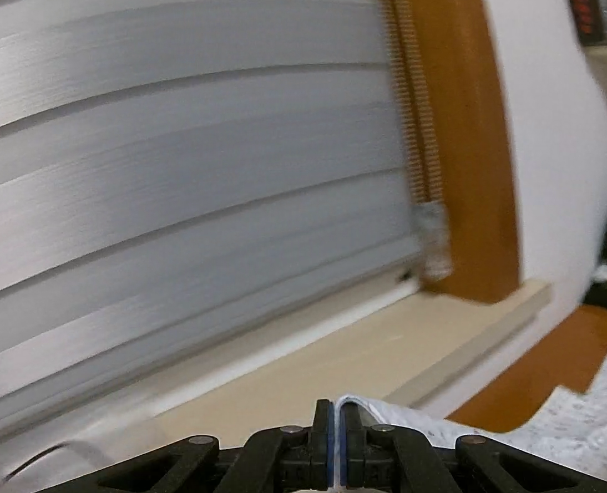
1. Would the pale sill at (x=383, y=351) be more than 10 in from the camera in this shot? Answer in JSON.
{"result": true}
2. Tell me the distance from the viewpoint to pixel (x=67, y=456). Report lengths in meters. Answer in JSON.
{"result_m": 0.263}
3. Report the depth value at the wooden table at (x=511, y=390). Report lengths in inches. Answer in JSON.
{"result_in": 17.3}
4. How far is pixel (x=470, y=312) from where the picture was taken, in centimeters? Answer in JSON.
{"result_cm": 42.8}
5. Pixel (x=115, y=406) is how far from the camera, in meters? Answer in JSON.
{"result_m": 0.320}
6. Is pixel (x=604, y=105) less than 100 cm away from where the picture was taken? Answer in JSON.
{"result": true}
